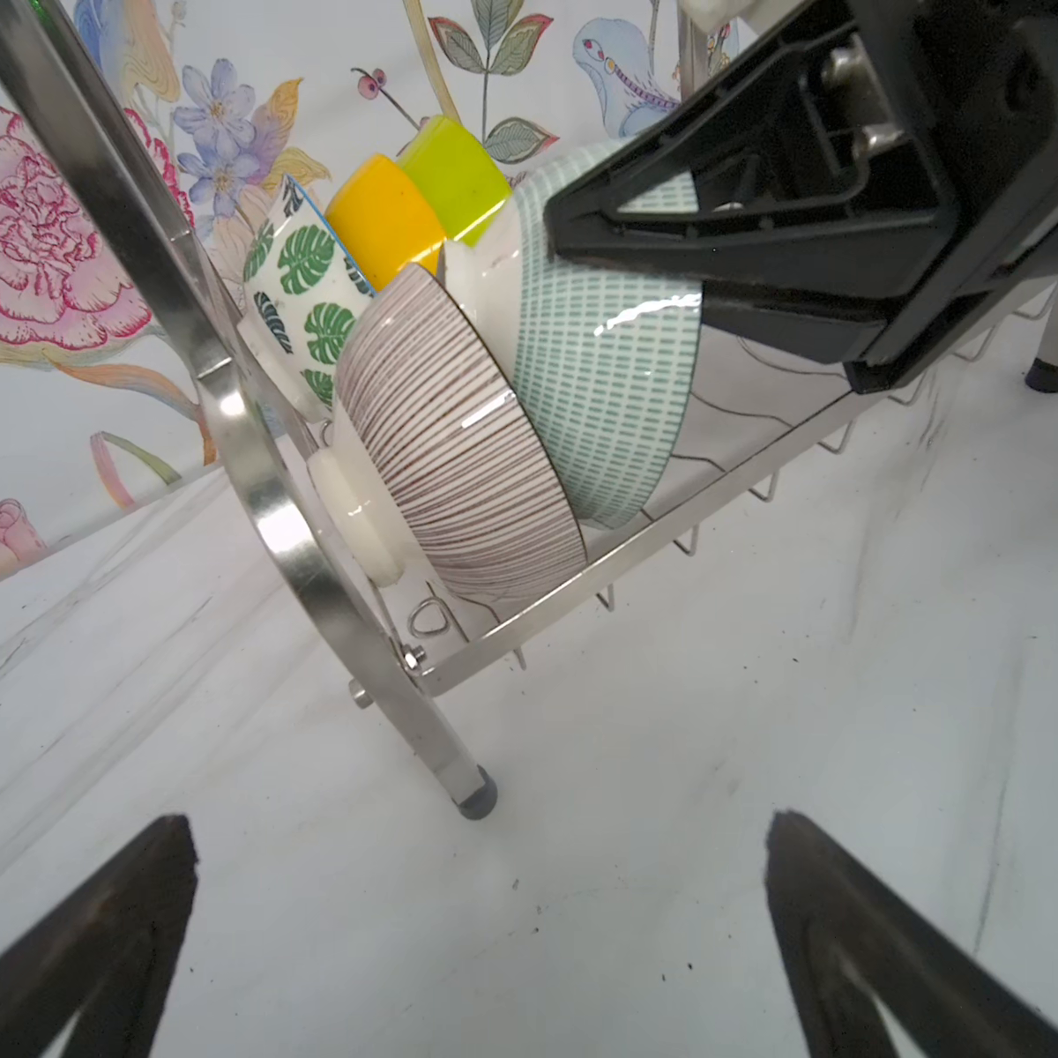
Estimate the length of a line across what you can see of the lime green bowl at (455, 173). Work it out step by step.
True size ≈ 3.1 cm
Edges: (426, 199), (489, 157)
Apparent size = √((489 − 426)² + (199 − 157)²) = 76 px
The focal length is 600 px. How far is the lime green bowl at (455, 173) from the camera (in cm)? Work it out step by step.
Depth = focal length × true size ÷ apparent size = 600 × 3.1 ÷ 76 = 24.5 cm
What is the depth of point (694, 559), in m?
0.265
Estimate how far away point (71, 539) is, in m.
0.471
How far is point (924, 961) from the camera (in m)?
0.065
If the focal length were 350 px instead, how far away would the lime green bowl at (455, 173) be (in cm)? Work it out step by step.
Depth = focal length × true size ÷ apparent size = 350 × 3.1 ÷ 76 = 14.3 cm
